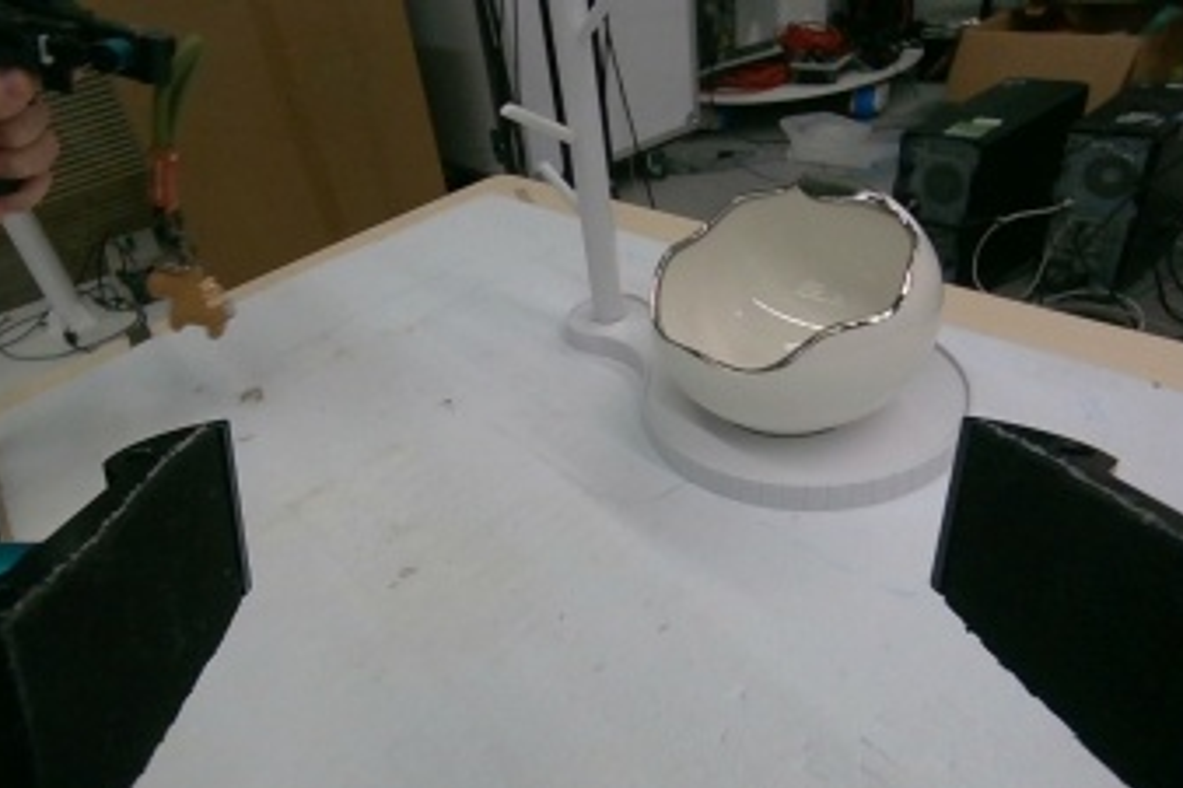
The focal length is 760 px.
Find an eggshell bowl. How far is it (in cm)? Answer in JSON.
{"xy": [799, 292], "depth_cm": 40.0}
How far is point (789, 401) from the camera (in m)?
0.34
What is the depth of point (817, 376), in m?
0.33
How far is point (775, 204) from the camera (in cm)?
39.6
